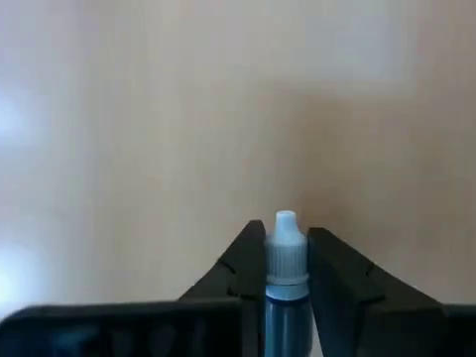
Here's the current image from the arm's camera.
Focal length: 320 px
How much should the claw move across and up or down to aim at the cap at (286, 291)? The horizontal and vertical correction to target the cap is 3 mm to the left and 2 mm down.
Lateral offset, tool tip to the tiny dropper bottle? The lateral shift required before the jaws line up with the tiny dropper bottle is 3 mm to the left.
